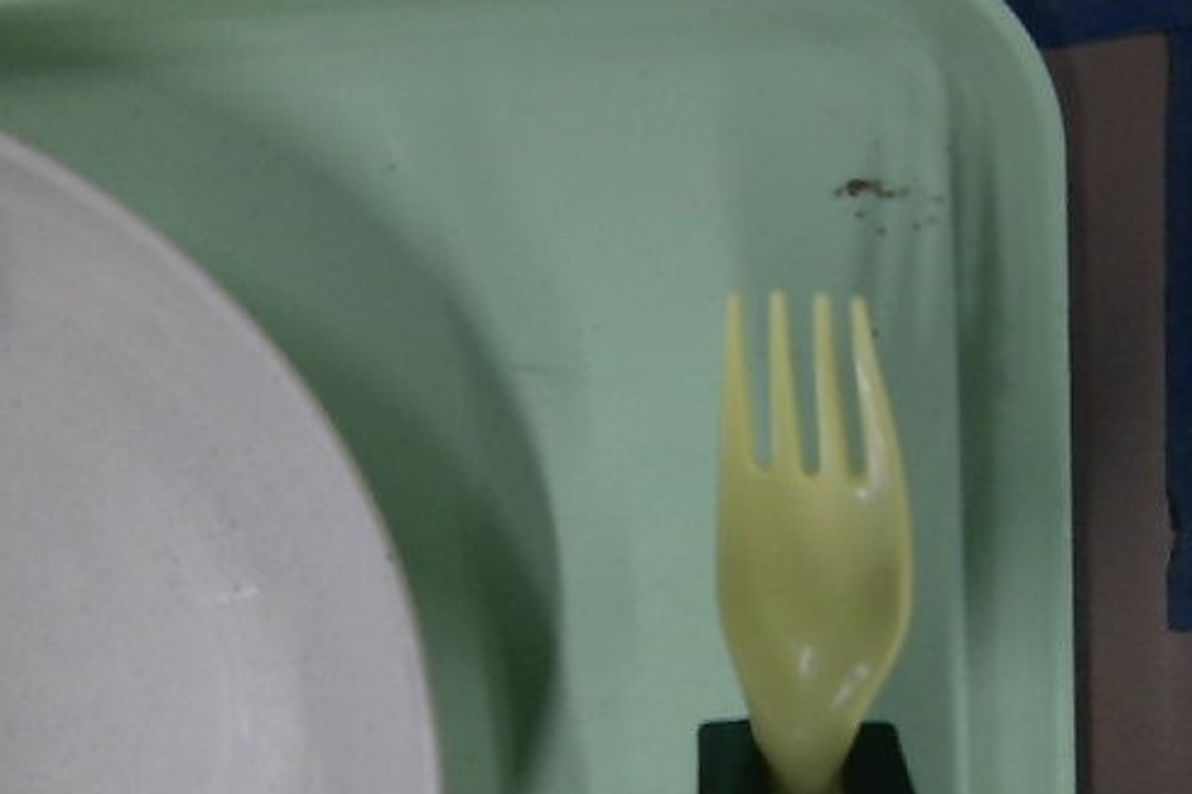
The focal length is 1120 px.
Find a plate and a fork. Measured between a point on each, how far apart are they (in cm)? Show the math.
Plate: pixel (187, 730), depth ≈ 18.5 cm
Fork: pixel (814, 536), depth ≈ 15.1 cm
Gap in the image plane ≈ 10.7 cm
Depth gap = 18.5 − 15.1 = 3.4 cm
Total distance = √(gap in the image plane² + depth gap²) = √(10.7² + 3.4²) = 11.2 cm
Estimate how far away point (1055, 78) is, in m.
0.176
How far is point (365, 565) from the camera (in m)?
0.172
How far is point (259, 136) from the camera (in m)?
0.176
